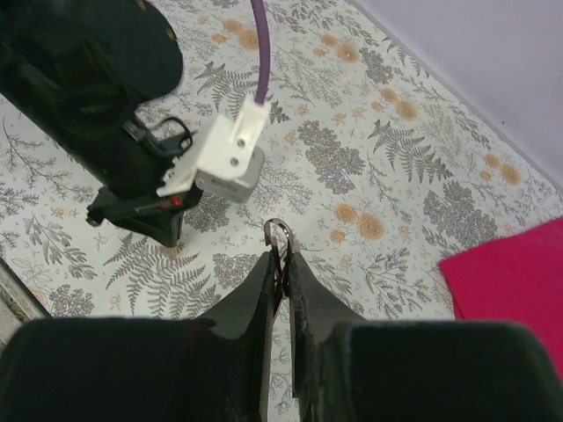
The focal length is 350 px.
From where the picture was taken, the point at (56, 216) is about 40.9 cm away.
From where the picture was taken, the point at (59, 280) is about 38.6 cm away.
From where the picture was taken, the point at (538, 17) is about 51.0 cm away.
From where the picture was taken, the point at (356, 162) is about 53.4 cm away.
